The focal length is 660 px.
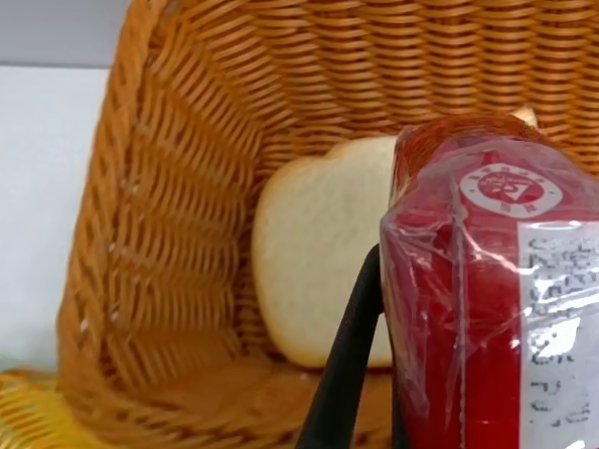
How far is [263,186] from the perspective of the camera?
0.986 ft

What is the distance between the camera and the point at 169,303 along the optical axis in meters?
0.27

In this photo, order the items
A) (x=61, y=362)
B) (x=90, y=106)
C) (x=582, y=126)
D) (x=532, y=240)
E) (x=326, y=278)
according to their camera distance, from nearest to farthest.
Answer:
(x=532, y=240) < (x=61, y=362) < (x=326, y=278) < (x=582, y=126) < (x=90, y=106)

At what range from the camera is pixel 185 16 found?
28.9 cm

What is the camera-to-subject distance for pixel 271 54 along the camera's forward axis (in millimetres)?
310

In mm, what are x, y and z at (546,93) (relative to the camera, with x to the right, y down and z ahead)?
(113, -61, 292)

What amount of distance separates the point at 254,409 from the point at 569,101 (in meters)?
0.20

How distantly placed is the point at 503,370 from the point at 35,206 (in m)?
0.33

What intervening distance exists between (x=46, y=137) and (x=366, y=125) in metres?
0.17

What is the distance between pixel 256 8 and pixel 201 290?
0.12m

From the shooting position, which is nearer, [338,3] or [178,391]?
[178,391]

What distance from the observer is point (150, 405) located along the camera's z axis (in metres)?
0.22

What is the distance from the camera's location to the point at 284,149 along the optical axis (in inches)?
13.07

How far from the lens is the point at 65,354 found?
233mm

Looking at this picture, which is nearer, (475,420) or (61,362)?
(475,420)

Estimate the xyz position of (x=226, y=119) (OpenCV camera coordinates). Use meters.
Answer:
(-0.032, -0.047, 0.316)

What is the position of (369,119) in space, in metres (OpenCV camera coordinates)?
(0.036, -0.051, 0.327)

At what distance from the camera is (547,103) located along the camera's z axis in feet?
0.98

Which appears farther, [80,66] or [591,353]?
[80,66]

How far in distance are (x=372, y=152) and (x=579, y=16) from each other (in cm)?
10.3

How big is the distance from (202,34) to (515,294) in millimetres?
251

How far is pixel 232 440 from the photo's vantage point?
0.690 feet

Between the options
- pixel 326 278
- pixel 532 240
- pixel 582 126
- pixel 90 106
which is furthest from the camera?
pixel 90 106
